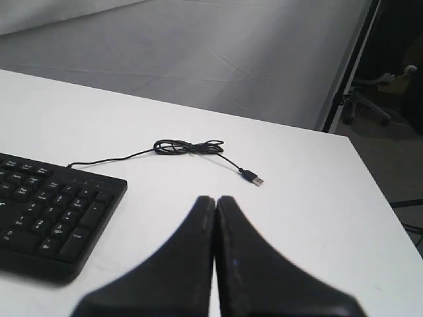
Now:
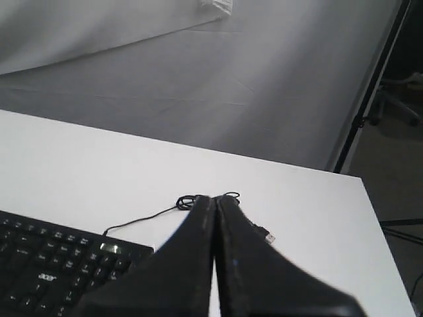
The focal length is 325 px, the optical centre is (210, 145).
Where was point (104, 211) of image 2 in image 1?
[68, 150]
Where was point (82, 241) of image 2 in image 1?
[40, 170]
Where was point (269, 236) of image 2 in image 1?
[256, 179]
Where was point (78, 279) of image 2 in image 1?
[32, 205]
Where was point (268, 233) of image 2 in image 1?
[255, 176]
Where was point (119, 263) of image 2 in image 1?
[85, 192]
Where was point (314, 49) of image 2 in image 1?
[296, 22]
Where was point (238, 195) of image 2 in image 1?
[221, 142]
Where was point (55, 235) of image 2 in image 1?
[7, 163]
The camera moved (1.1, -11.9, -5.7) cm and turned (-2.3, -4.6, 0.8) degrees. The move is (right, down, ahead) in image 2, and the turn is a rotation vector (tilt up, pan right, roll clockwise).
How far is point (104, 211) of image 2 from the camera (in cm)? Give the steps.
In image 1: (68, 150)
Lens distortion: small
With the camera's turn undone = (68, 150) rotated by (2.3, 4.6, -0.8) degrees = (98, 139)
Parallax in y = 139 − 211 = -72 px
Pixels from centre = 139 − 145 = -6 px
Depth = (focal length × move down − pixels from centre × move ahead) ÷ parallax = (325 × (-11.9) − (-6) × (-5.7)) ÷ (-72) = (-3867.5 − 34.2) ÷ (-72) = -3901.7 ÷ (-72) = 54.2 cm
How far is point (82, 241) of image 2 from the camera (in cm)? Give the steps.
In image 1: (40, 170)
Lens distortion: small
With the camera's turn undone = (40, 170) rotated by (2.3, 4.6, -0.8) degrees = (73, 158)
Parallax in y = 158 − 241 = -83 px
Pixels from centre = 158 − 145 = 13 px
Depth = (focal length × move down − pixels from centre × move ahead) ÷ parallax = (325 × (-11.9) − 13 × (-5.7)) ÷ (-83) = (-3867.5 − (-74.1)) ÷ (-83) = -3793.4 ÷ (-83) = 45.7 cm
